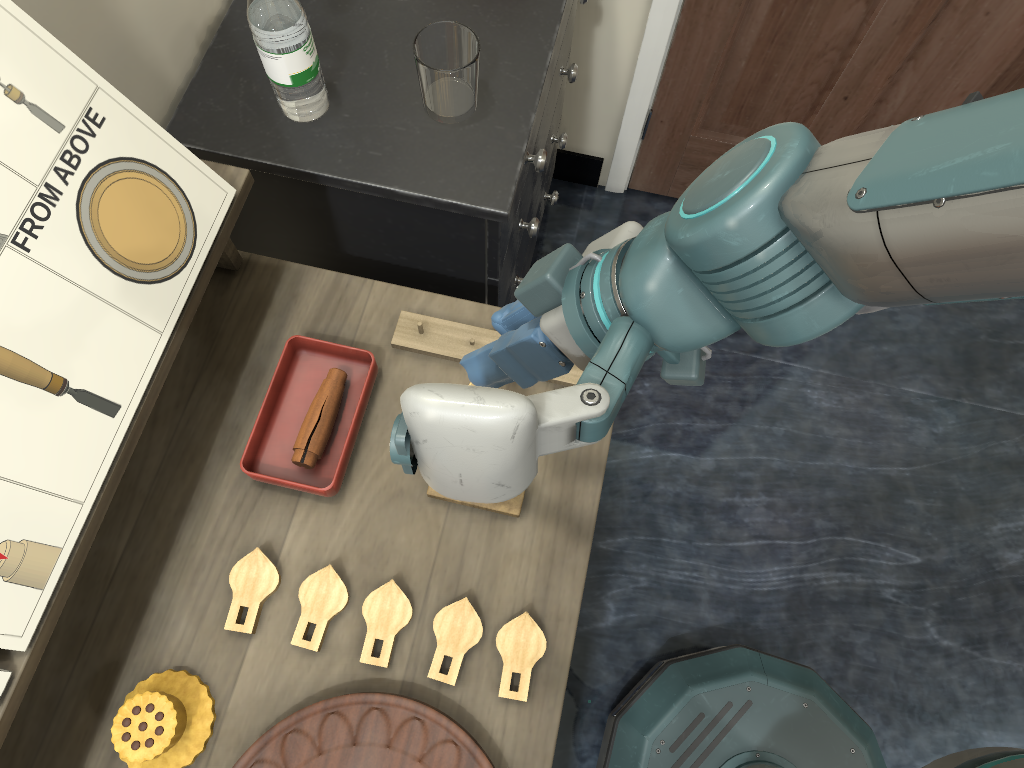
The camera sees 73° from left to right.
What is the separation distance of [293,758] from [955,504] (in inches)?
60.55

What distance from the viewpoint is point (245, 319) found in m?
0.803

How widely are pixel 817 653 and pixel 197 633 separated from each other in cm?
125.9

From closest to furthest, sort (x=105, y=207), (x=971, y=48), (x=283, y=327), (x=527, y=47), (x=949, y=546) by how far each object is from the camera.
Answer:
(x=105, y=207) → (x=283, y=327) → (x=527, y=47) → (x=971, y=48) → (x=949, y=546)

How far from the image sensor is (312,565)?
27.72 inches

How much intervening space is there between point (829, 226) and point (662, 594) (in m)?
1.350

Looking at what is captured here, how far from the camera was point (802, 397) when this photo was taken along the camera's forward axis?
1658mm

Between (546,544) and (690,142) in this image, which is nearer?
(546,544)

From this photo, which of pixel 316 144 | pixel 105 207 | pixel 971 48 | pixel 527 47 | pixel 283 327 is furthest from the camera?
pixel 971 48

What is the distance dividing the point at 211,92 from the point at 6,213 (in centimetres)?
48.0

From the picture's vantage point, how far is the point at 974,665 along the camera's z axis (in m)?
1.448

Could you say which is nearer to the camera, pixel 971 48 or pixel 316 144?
pixel 316 144

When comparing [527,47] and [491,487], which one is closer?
[491,487]

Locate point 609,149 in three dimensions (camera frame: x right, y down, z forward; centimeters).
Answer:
(24.4, -58.7, 173.6)

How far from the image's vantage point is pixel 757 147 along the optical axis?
295mm

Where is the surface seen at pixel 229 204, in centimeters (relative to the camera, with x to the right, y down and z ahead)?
(-26.6, -16.9, 65.3)

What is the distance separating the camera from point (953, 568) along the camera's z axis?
1.521m

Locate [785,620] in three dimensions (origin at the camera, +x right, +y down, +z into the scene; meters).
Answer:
(0.579, 0.501, 1.468)

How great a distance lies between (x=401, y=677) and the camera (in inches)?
26.32

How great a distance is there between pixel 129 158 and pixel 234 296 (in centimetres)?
25.7

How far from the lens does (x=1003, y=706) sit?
1421 millimetres

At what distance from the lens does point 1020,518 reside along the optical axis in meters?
1.567

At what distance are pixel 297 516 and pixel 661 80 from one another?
1250 mm
